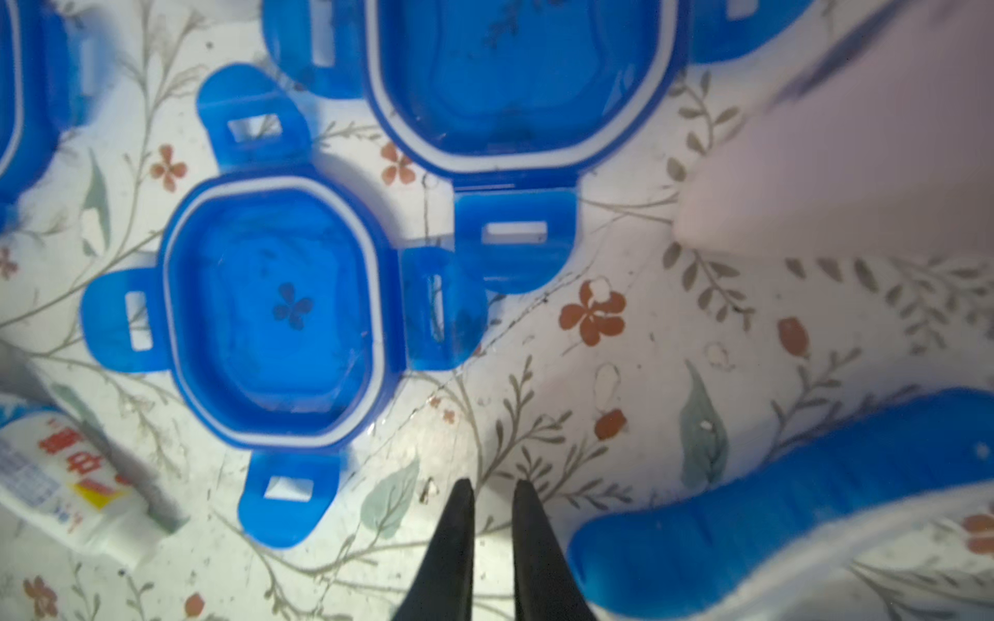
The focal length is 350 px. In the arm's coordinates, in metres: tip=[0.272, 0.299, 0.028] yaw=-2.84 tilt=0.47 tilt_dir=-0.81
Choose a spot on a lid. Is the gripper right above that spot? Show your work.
Lid: pixel (132, 537)
Where the gripper would land: (501, 483)
Gap right in the image ~ -0.130 m
Gap up in the image ~ -0.028 m
Image right, in the arm's axes = (cos(yaw), sin(yaw)) = (cos(-2.84), sin(-2.84)) = (-0.955, -0.297)
Image up, in the arm's axes = (-sin(yaw), cos(yaw)) = (0.297, -0.955)
Move = gap right * image right + gap up * image up = -0.130 * (-0.955, -0.297) + (-0.028) * (0.297, -0.955) = (0.116, 0.065) m
New position = tip + move = (0.272, 0.299) + (0.116, 0.065) = (0.388, 0.364) m
Length of the move = sqrt(0.116**2 + 0.065**2) = 0.133 m
Lined up (within 0.02 m)? 0.133 >= 0.02, so no
